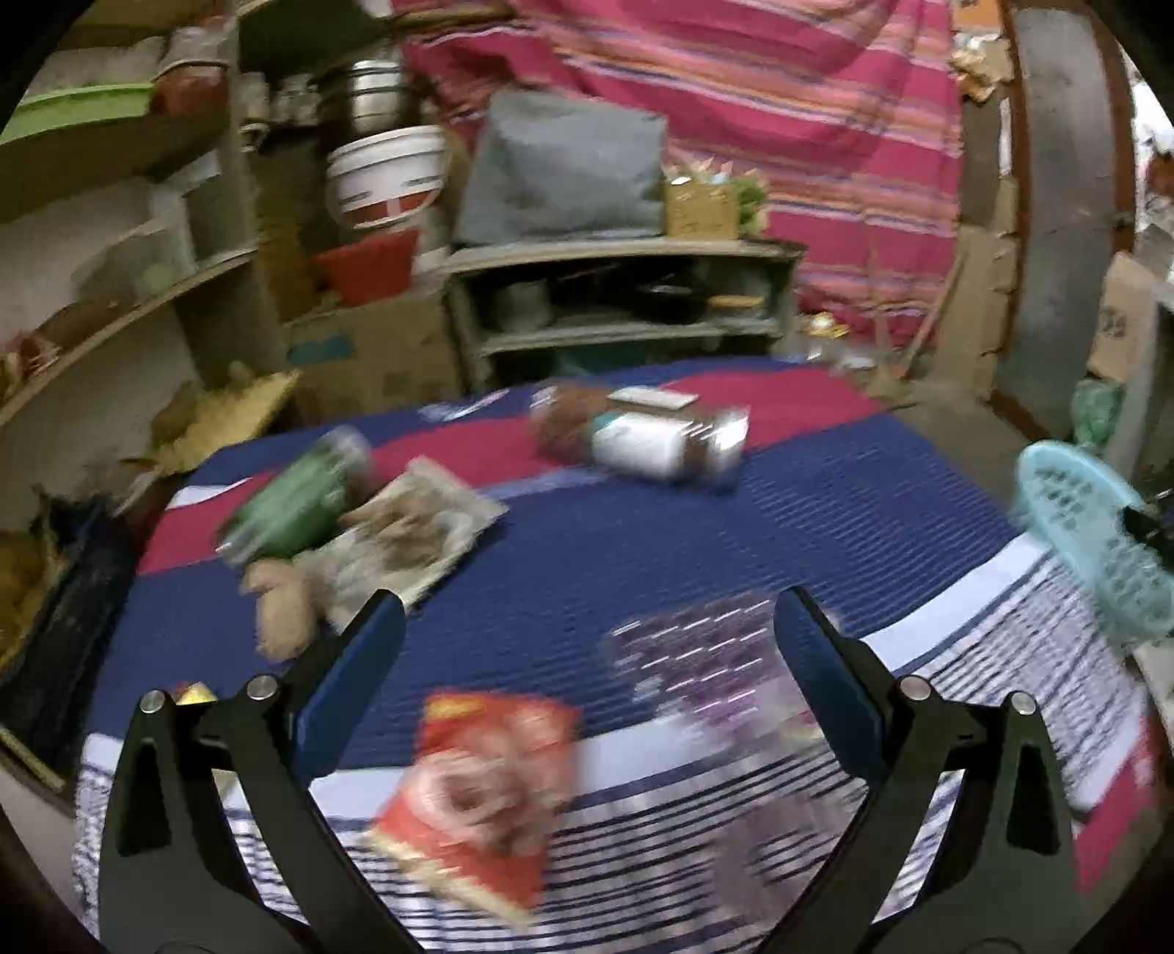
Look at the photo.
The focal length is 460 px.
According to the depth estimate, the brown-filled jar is 29.4 centimetres from the camera.
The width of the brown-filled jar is 6.0 centimetres.
